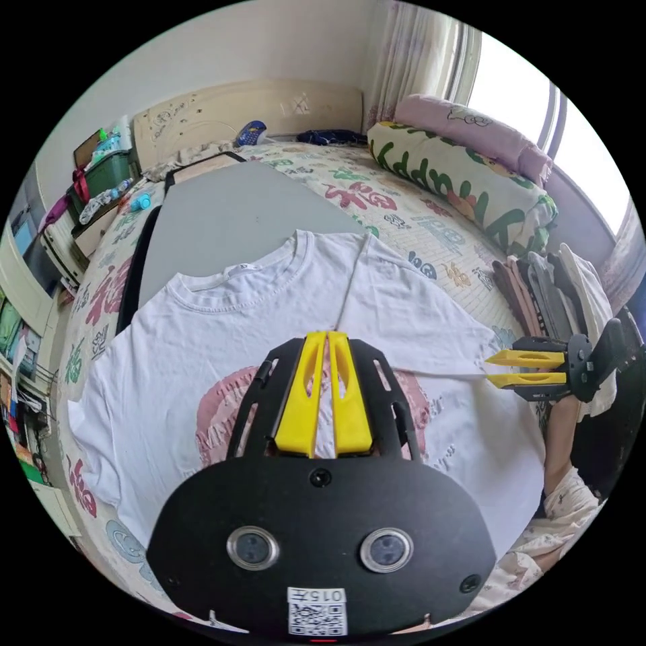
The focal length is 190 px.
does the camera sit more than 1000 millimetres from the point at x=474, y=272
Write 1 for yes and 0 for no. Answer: 0
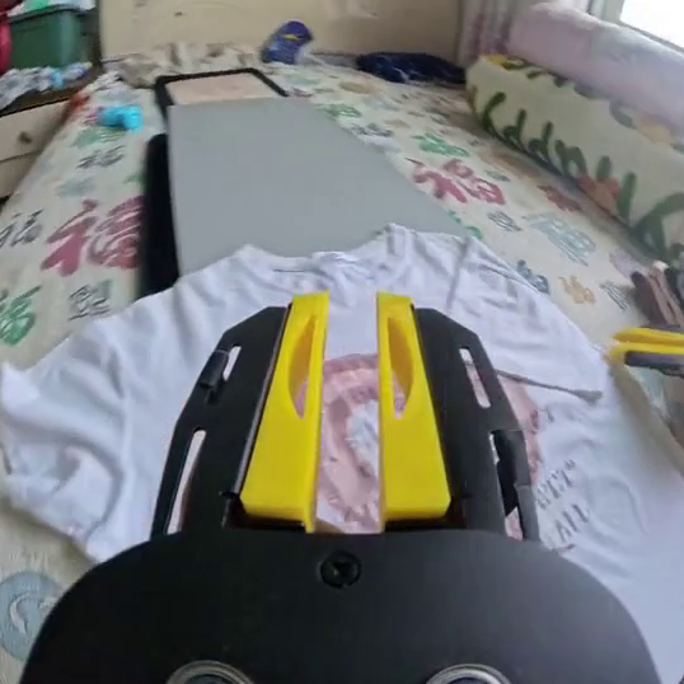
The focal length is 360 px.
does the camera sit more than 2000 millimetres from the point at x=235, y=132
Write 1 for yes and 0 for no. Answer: 0
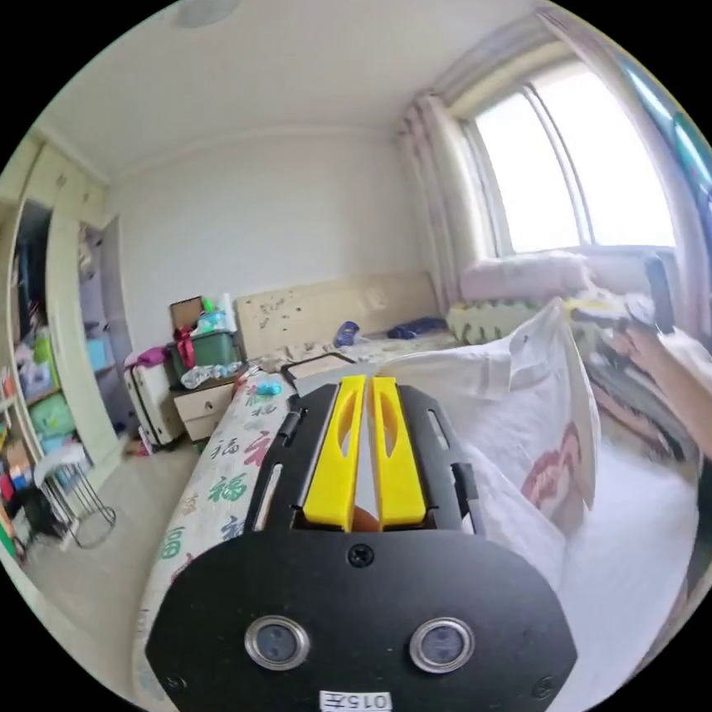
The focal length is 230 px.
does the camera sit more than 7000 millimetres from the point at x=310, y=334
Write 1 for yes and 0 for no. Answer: 0
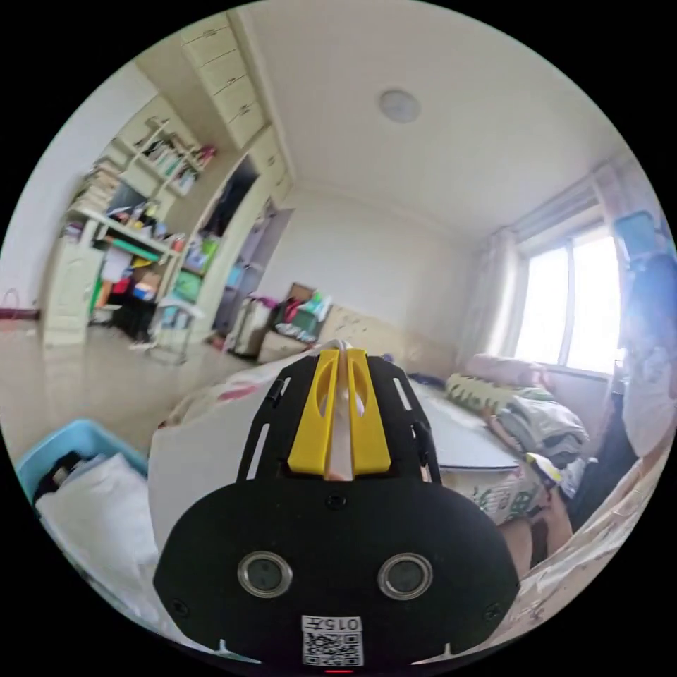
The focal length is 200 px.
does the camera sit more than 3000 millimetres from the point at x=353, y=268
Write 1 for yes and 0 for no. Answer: 1
